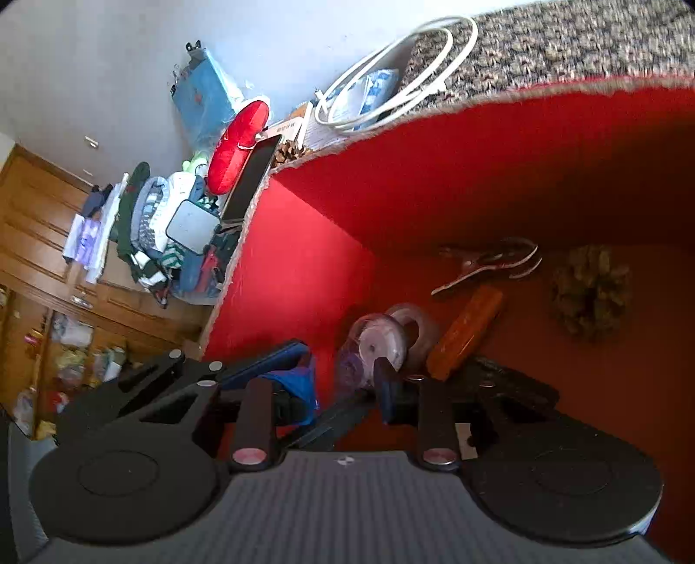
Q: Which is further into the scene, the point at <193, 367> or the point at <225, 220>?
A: point at <225, 220>
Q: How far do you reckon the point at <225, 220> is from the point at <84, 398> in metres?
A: 0.403
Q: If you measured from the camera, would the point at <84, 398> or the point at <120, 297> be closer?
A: point at <84, 398>
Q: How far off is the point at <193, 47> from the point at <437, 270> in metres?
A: 0.679
